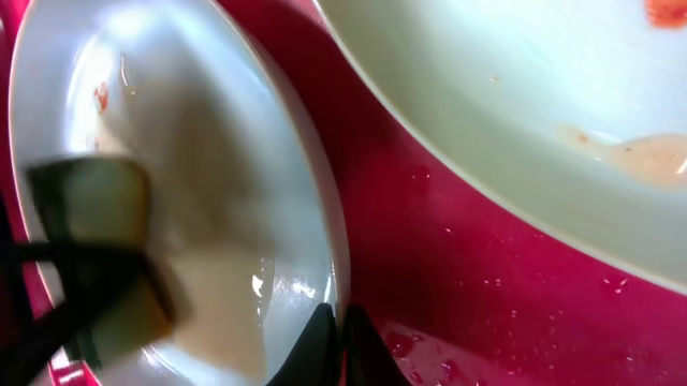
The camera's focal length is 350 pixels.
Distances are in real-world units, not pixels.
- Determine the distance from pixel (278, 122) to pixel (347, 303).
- Just about 0.057 m.
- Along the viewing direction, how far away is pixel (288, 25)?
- 0.099 m.
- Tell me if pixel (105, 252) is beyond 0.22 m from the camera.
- No.
